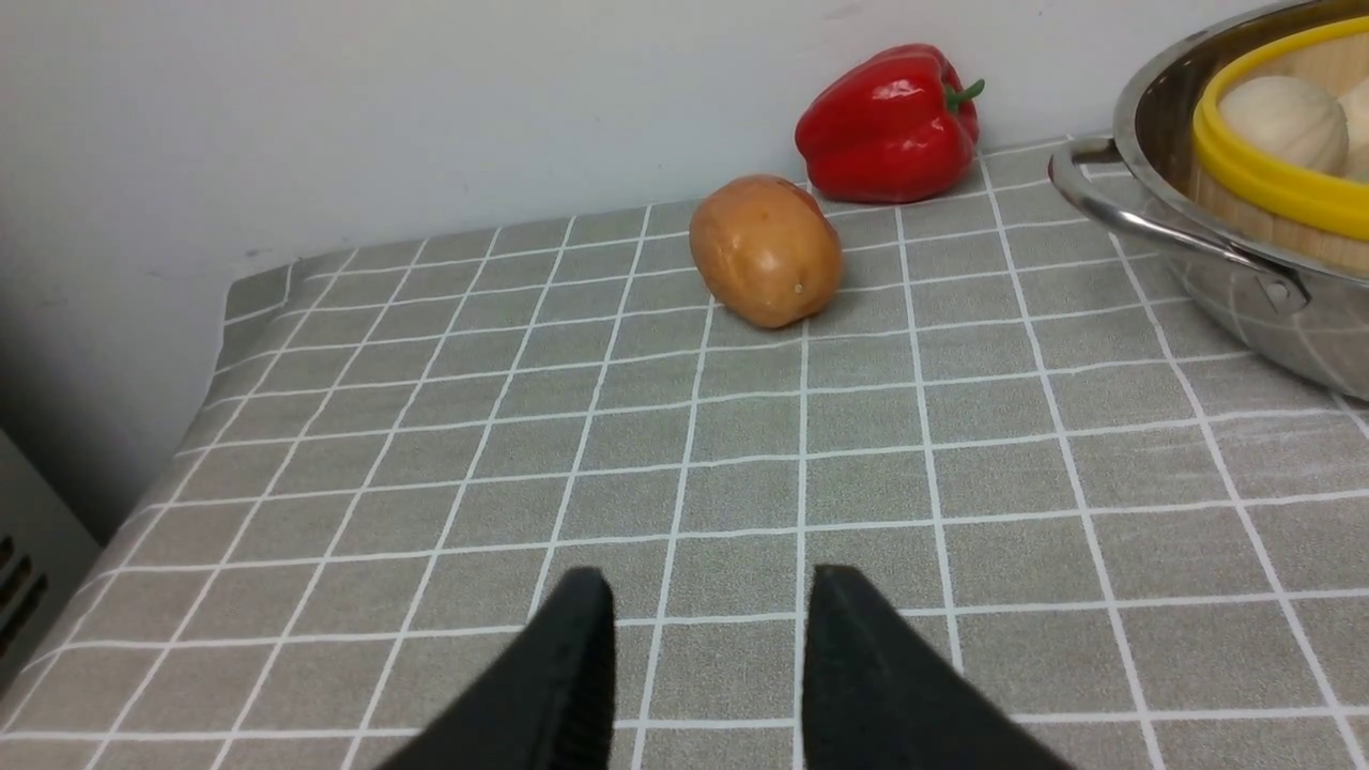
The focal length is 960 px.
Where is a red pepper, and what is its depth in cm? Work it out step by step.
Pixel: (886, 135)
Endpoints: (797, 124), (978, 124)
Apparent span = 978 - 797 = 181 px
Actual span ≈ 9.0 cm
Distance = focal length · actual span / apparent span = 960 · 9.0 / 181 = 47.7 cm
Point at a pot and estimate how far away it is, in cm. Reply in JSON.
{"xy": [1286, 301], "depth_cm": 30.9}
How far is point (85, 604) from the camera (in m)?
0.383
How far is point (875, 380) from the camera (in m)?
0.393
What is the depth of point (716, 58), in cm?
51.7
